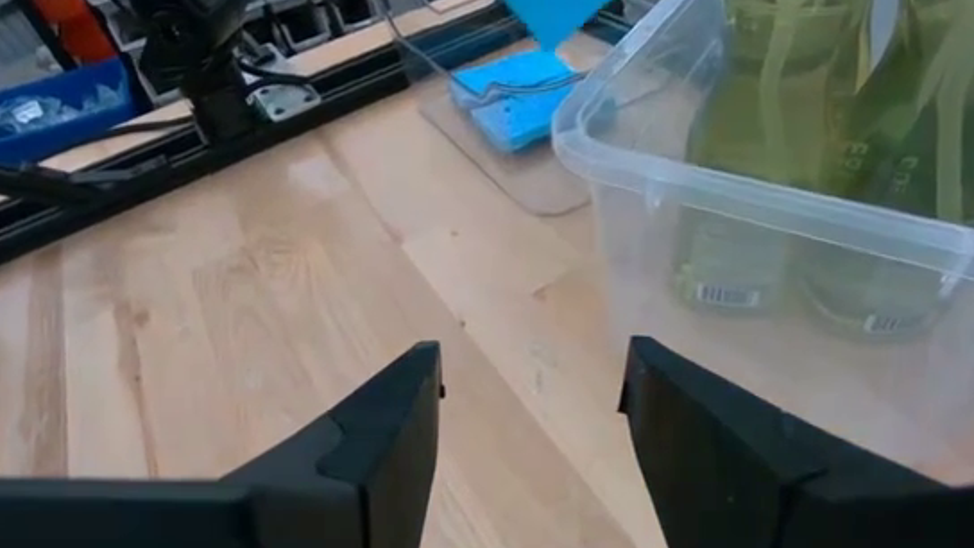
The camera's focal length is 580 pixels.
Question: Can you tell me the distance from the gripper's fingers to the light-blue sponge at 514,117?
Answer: 396 millimetres.

